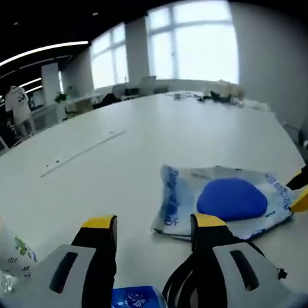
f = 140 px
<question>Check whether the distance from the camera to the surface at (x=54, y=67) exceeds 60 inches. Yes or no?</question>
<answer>Yes</answer>
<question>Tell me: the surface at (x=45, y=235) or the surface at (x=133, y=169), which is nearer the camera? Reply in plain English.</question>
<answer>The nearer one is the surface at (x=45, y=235).</answer>
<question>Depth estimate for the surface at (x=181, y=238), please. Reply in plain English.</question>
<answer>The depth is 4.9 inches.</answer>
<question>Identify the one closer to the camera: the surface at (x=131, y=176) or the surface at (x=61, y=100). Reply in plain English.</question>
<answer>The surface at (x=131, y=176) is closer to the camera.</answer>
